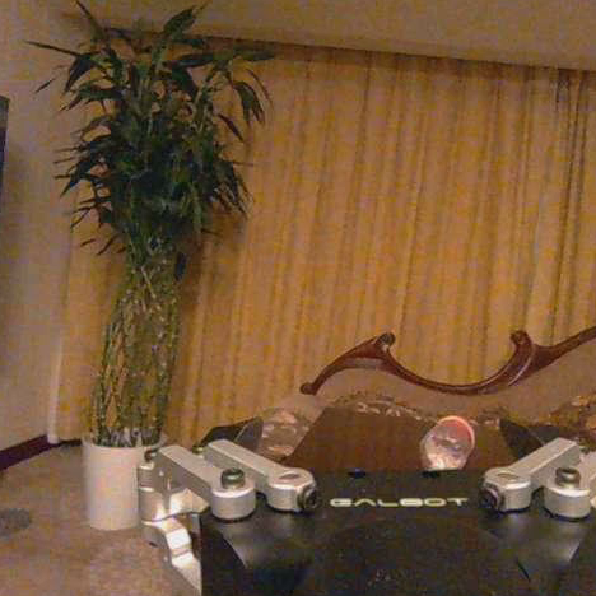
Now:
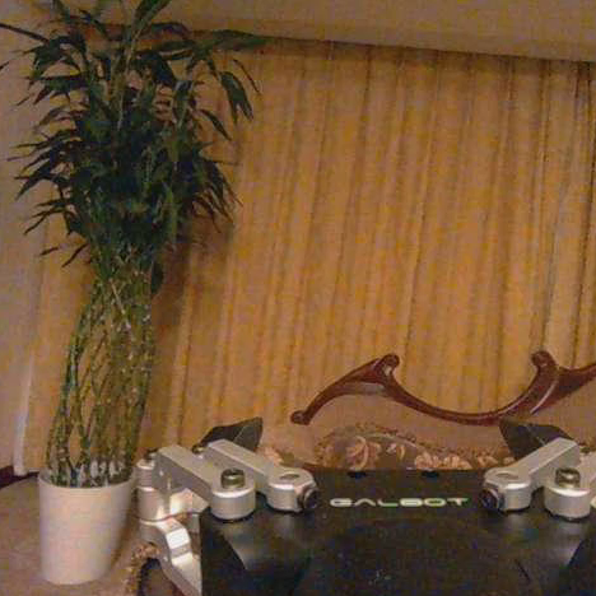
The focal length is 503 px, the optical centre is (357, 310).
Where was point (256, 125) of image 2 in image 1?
[266, 127]
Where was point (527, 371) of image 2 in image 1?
[508, 348]
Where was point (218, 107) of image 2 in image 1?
[233, 112]
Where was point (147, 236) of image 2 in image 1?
[174, 229]
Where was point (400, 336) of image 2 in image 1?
[396, 317]
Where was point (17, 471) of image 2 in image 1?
[50, 440]
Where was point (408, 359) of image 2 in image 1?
[403, 337]
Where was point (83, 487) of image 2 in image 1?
[119, 447]
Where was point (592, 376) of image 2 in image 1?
[564, 352]
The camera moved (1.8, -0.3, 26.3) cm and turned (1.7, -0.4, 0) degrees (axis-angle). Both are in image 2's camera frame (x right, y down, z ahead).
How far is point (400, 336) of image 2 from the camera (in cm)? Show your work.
Match in image 1: (396, 317)
Lens distortion: small
With the camera's turn undone = (396, 317) rotated by (-1.7, 0.4, 0) degrees = (400, 332)
Disparity in y = 332 - 336 = -4 px, too small to triangulate
Depth by eye: about 240.0 cm
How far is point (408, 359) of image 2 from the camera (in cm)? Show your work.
Match in image 1: (403, 337)
Lens distortion: small
With the camera's turn undone = (403, 337) rotated by (-1.7, 0.4, 0) degrees = (407, 352)
Disparity in y = 352 - 359 = -7 px, too small to triangulate
Depth by eye: about 238.8 cm
